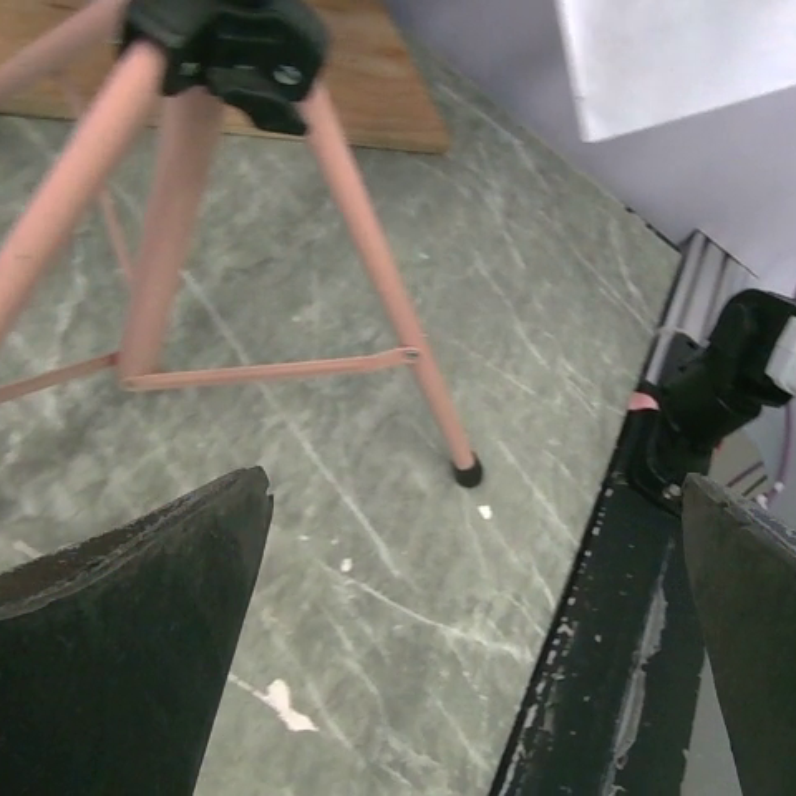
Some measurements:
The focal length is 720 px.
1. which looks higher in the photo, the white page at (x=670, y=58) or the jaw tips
the white page at (x=670, y=58)
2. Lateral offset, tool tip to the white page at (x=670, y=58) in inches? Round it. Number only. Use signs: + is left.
-3
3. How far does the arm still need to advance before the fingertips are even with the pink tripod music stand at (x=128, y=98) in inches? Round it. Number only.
4
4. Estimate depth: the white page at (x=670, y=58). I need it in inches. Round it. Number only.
13
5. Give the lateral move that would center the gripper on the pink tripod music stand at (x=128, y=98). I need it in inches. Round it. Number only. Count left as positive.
4
